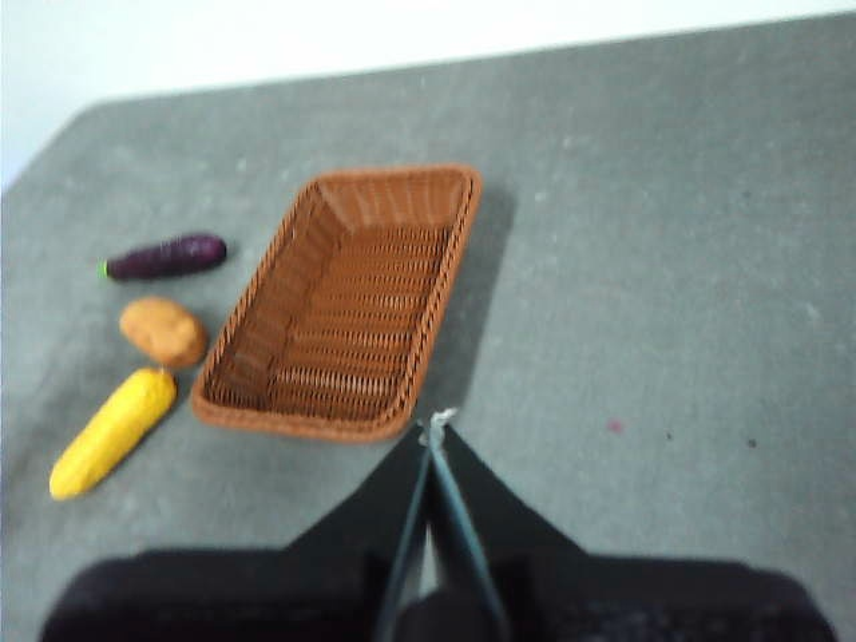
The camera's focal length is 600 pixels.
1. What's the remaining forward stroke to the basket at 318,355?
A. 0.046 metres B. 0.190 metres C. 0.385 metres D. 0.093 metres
C
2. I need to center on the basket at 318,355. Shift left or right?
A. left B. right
A
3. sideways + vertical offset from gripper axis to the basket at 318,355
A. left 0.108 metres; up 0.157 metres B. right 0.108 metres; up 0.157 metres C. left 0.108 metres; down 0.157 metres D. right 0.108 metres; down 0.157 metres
C
